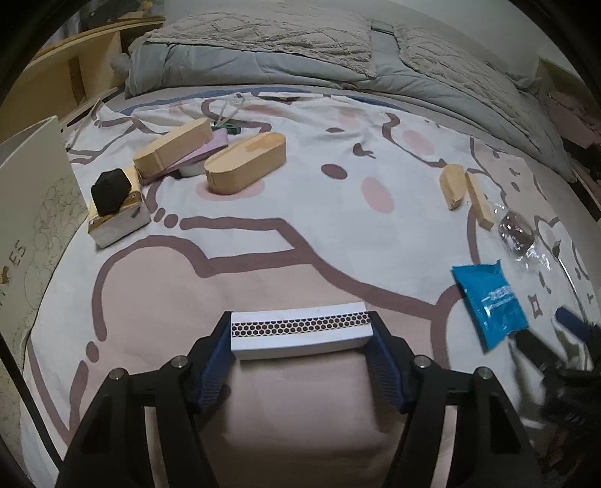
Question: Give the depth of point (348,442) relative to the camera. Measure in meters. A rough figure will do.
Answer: Roughly 0.08 meters from the viewpoint.

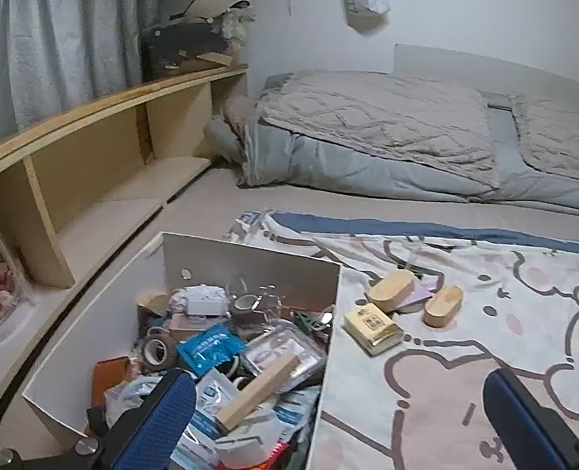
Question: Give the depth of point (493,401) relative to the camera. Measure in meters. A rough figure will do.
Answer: Roughly 0.09 meters from the viewpoint.

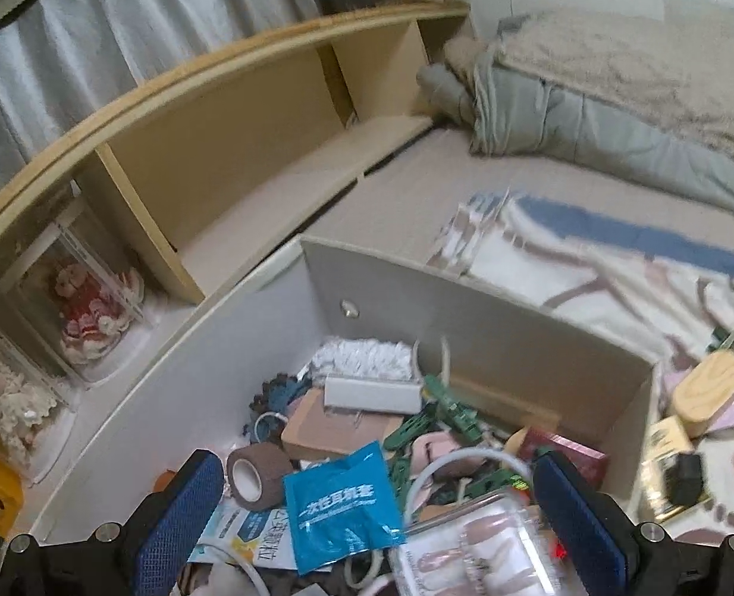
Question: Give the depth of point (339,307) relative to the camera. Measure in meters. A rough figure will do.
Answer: Roughly 0.31 meters from the viewpoint.

